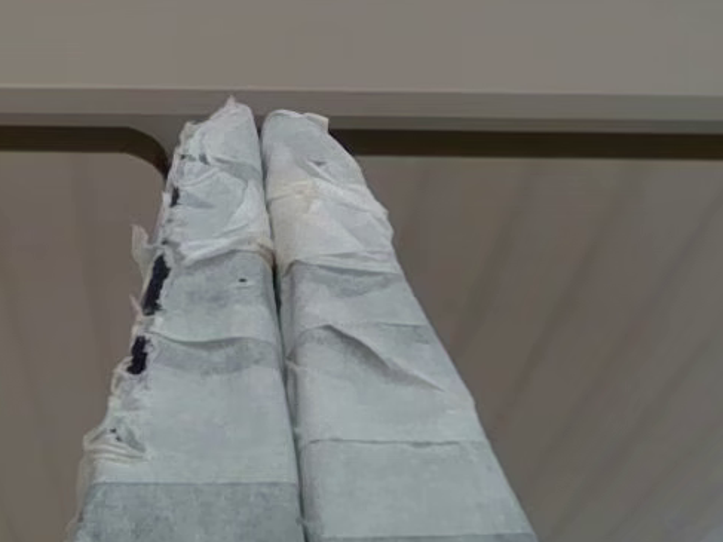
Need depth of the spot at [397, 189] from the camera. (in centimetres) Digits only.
44
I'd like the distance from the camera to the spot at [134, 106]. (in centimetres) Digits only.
38
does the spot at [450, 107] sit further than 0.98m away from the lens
no
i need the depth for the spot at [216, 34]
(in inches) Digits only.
16
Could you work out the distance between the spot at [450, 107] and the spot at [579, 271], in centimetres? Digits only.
14
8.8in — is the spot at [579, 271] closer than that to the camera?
no
